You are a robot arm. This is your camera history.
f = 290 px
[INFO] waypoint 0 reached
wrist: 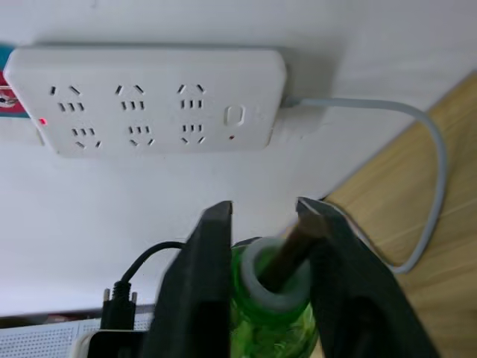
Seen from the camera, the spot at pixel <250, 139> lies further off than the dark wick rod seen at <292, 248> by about 7 inches.
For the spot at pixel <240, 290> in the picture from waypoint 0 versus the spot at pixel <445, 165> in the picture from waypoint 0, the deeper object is the spot at pixel <445, 165> in the picture from waypoint 0.
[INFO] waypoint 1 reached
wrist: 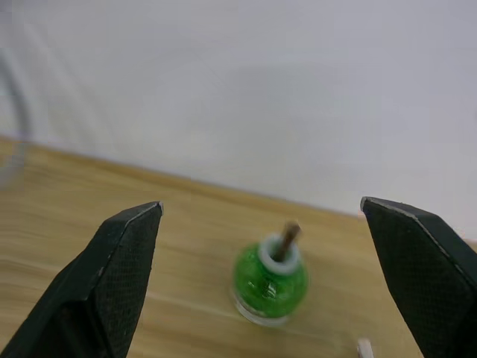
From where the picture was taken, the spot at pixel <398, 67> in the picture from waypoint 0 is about 9 inches away.
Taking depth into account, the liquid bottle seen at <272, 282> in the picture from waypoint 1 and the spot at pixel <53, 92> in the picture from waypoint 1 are 8 inches apart.
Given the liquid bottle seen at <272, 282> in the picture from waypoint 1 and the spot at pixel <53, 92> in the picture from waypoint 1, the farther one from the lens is the spot at pixel <53, 92> in the picture from waypoint 1.
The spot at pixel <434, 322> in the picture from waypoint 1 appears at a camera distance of 3 inches.
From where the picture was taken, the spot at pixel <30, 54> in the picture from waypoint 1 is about 7 inches away.
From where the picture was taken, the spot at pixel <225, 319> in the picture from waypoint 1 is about 6 inches away.
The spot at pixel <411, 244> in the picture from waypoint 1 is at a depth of 3 inches.
